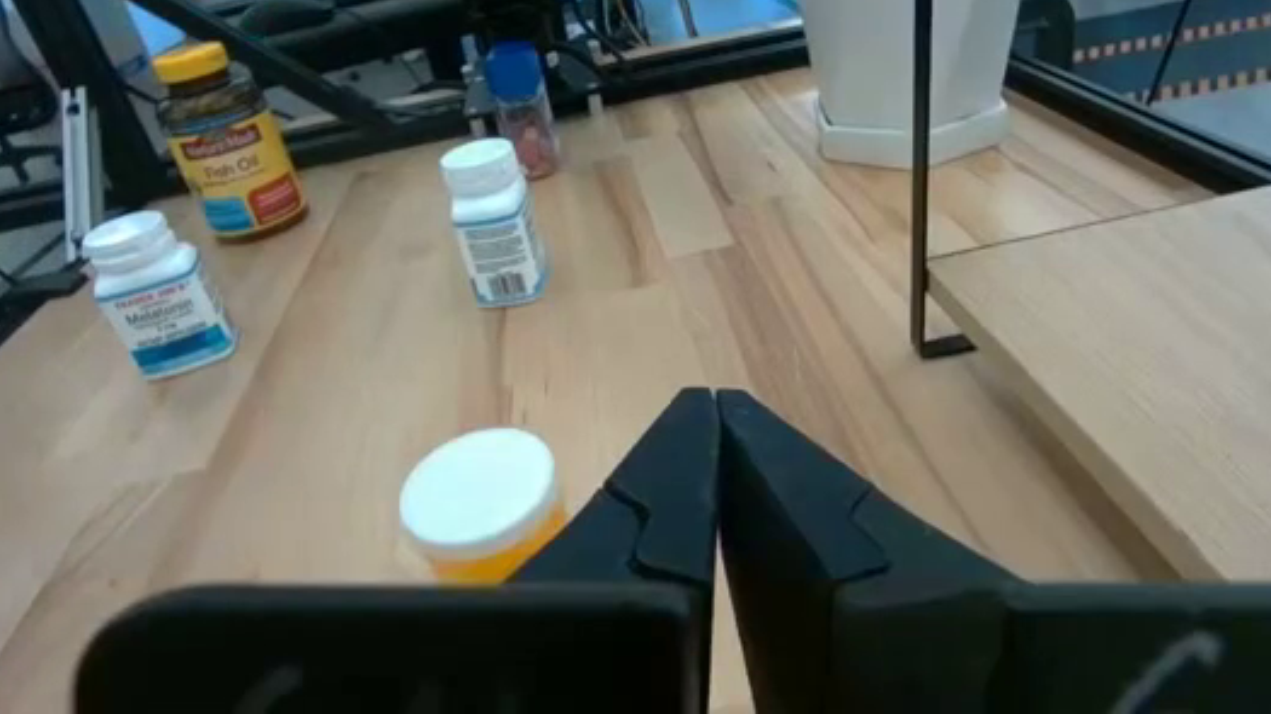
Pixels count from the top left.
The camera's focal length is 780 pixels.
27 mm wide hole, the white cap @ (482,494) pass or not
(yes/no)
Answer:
no
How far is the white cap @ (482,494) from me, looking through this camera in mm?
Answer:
216
